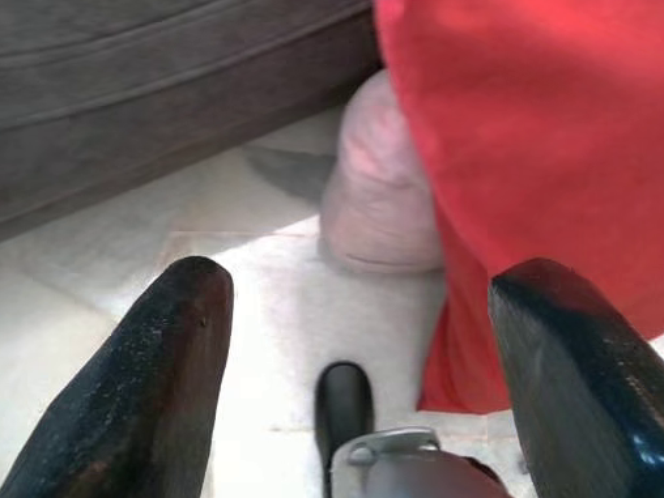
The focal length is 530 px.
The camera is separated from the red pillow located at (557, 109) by 26.0 centimeters.
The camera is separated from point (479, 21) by 23.1 centimeters.
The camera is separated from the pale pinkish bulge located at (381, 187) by 38.6 centimeters.
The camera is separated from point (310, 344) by 65.0 centimeters.
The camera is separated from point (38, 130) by 32.9 centimeters.
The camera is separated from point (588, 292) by 8.3 centimeters.
